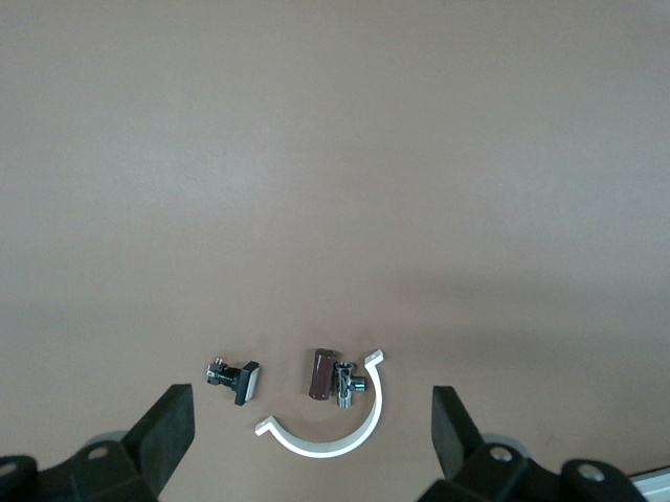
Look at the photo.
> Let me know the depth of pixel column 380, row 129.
0.520 m
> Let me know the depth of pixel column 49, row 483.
0.102 m
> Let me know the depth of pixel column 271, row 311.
0.541 m
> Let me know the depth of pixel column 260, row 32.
0.508 m
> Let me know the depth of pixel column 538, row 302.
0.542 m
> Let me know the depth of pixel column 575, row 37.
0.511 m
